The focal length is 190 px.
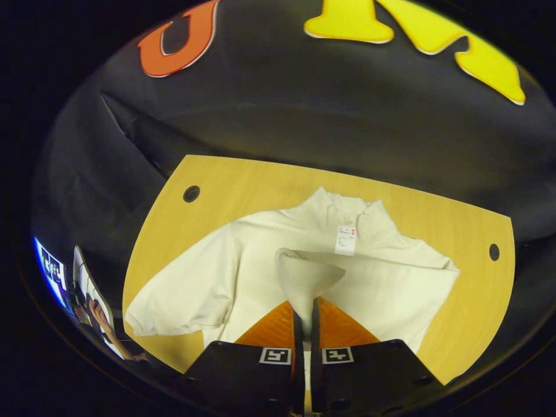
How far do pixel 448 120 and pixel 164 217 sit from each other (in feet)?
2.38

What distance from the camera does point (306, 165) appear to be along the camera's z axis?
46.8 centimetres

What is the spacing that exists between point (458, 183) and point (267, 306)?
549 mm

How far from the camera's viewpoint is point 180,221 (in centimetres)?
46.1

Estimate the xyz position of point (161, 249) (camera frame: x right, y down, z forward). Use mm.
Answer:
(-326, 123, 430)

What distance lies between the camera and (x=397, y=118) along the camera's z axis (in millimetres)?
239

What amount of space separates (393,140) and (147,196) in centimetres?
77.6

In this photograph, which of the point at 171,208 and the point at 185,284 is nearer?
the point at 185,284

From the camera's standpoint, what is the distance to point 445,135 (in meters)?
0.21

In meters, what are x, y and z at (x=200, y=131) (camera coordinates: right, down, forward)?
(-0.214, -0.228, 0.426)

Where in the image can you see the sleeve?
[306, 275]

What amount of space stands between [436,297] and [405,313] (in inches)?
3.16

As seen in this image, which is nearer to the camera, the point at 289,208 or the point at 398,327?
the point at 398,327

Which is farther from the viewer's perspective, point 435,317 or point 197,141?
point 197,141

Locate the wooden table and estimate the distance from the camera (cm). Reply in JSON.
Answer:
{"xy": [445, 231], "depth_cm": 29.8}

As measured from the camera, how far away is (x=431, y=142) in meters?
0.25

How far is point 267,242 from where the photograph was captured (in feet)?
1.24

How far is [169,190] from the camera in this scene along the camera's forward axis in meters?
0.53

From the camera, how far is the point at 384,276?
273mm
